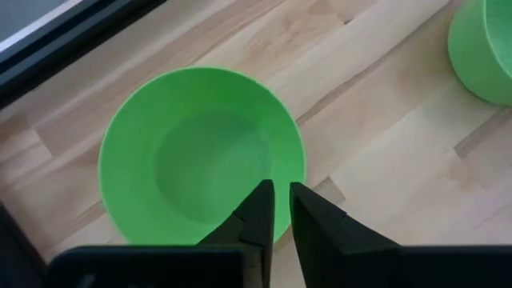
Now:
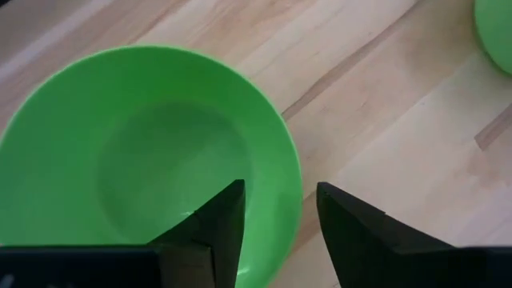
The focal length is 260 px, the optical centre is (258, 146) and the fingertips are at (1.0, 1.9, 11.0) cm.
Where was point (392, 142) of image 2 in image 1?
[383, 147]
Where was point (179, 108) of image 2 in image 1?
[219, 113]
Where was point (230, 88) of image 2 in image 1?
[258, 98]
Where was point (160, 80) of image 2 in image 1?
[208, 92]
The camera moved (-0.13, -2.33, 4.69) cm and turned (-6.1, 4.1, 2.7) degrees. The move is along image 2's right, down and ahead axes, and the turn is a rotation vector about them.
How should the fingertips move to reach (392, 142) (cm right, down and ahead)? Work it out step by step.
In image 1: (383, 147)
Lens distortion: small
Corrected for the turn = (383, 147) rotated by (6.1, -4.1, -2.7) degrees = (361, 114)
Disparity in x = 361 - 392 = -31 px
Pixels from centre = 361 - 258 = 103 px
Depth = (focal length * move right - pixels from centre * move ahead) / disparity = (260 * (-0.13) - 103 * 4.69) / (-31) = (-33.8 - 483.07) / (-31) = -516.87 / (-31) = 16.7 cm
Right of the camera = (x - centre x) * depth / focal length = (392 - 258) * 16.7 / 260 = 8.6 cm
Down from the camera = (y - centre y) * depth / focal length = (142 - 146) * 16.7 / 260 = -0.3 cm
From the fingertips = (right, down, depth) - fingertips = (8.6, -0.3, 16.7) - (1.0, 1.9, 11.0) = (7.6, -2.2, 5.7) cm
Is that point where the fingertips would close? no
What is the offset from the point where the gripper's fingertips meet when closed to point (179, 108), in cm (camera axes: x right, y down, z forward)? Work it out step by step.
In image 1: (219, 113)
Lens distortion: small
Corrected for the turn = (219, 113) rotated by (6.1, -4.1, -2.7) degrees = (197, 86)
Disparity in y = 86 - 108 = -22 px
Pixels from centre = 86 - 146 = -60 px
Depth = (focal length * move down - pixels from centre * move ahead) / disparity = (260 * (-2.33) - (-60) * 4.69) / (-22) = (-605.8 - (-281.4)) / (-22) = -324.4 / (-22) = 14.7 cm
Right of the camera = (x - centre x) * depth / focal length = (179 - 258) * 14.7 / 260 = -4.5 cm
Down from the camera = (y - centre y) * depth / focal length = (108 - 146) * 14.7 / 260 = -2.1 cm
From the fingertips = (right, down, depth) - fingertips = (-4.5, -2.1, 14.7) - (1.0, 1.9, 11.0) = (-5.5, -4.0, 3.7) cm
Is that point where the fingertips would close? no
